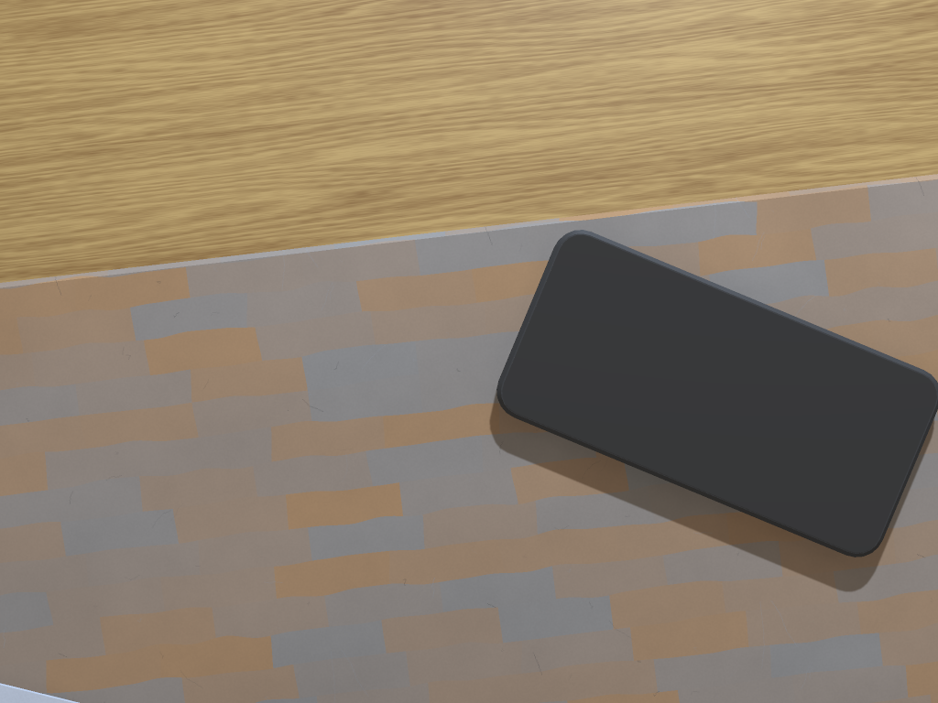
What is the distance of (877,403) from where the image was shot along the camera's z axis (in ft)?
2.035

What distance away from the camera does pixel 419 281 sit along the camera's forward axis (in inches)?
24.72

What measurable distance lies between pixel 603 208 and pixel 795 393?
830mm

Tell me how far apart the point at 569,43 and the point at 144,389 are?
2.881 ft

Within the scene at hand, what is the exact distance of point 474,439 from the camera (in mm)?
629

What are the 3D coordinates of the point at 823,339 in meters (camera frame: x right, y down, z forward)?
(0.130, -0.005, 0.620)

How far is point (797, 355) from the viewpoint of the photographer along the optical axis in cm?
62.0

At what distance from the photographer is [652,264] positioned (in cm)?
61.9

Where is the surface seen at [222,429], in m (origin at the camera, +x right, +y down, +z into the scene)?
(-0.092, 0.029, 0.629)

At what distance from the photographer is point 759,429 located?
62.1 centimetres

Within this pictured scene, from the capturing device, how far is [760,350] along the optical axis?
0.620 m

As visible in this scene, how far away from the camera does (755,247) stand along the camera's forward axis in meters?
0.628

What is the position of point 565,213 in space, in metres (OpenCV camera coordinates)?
(0.083, -0.118, 1.439)

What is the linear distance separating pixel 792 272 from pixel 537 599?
0.155 metres

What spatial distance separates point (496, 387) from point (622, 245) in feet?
0.230

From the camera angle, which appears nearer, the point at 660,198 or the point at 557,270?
the point at 557,270

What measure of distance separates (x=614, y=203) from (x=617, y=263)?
827 millimetres

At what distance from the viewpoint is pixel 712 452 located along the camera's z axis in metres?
0.621

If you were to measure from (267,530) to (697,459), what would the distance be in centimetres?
16.2

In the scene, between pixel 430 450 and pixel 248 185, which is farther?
pixel 248 185

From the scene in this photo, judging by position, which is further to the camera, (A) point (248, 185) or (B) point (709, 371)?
(A) point (248, 185)
